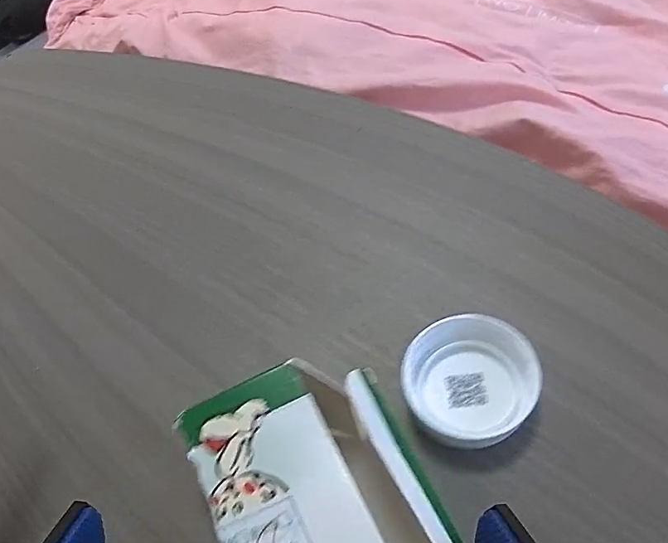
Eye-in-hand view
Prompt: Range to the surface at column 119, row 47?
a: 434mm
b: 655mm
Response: b

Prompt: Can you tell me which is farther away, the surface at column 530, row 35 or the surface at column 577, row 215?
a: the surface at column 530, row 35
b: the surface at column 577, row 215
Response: a

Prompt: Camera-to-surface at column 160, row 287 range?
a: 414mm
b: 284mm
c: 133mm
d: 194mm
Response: d

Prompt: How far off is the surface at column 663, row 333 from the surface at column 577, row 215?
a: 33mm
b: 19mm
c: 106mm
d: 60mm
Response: d

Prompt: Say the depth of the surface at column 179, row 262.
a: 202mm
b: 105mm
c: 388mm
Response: a

